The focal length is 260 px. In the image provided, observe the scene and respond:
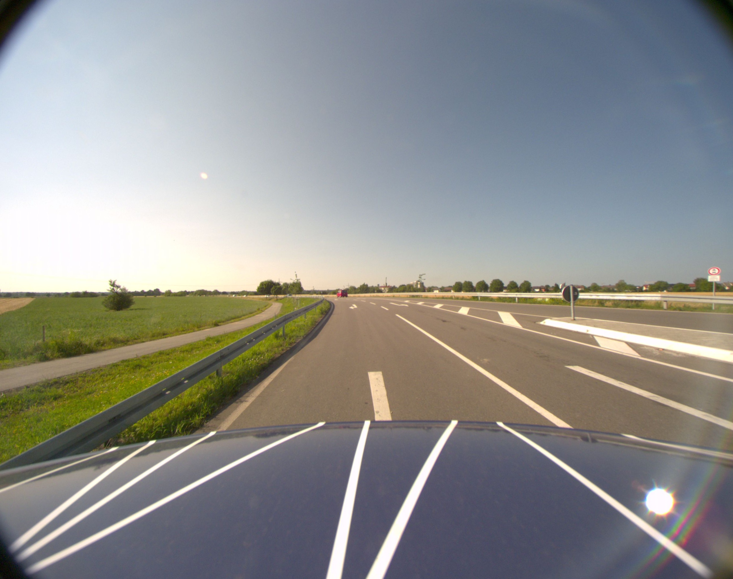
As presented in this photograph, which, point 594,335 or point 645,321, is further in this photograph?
point 645,321

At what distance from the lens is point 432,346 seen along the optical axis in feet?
23.2

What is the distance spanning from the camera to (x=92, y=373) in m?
7.81

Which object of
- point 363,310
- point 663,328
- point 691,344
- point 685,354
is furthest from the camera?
point 363,310

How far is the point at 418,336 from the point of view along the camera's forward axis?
8.55 meters

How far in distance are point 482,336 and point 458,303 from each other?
573 inches

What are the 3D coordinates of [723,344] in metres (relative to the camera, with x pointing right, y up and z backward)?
(7.89, -1.15, -5.71)

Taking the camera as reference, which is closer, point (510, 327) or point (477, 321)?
point (510, 327)

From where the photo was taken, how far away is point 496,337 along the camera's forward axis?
317 inches

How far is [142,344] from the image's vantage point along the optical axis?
14067 mm

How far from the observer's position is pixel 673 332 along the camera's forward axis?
7792 mm

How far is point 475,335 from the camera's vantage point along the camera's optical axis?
27.9 feet

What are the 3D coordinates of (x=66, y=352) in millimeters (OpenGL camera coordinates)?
(-12359, -2466, -10533)

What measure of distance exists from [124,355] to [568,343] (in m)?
16.1

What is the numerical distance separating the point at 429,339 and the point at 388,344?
1372mm

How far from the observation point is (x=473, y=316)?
43.1ft

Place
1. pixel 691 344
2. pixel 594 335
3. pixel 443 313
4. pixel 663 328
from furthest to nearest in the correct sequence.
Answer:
pixel 443 313 → pixel 663 328 → pixel 594 335 → pixel 691 344

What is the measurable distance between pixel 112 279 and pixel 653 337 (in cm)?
7687

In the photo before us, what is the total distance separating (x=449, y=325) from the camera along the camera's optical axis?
1068 cm

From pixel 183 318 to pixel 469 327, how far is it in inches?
1067

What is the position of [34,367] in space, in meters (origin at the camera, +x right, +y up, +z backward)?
(-11.74, -2.63, -9.06)

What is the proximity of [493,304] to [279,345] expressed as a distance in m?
17.5
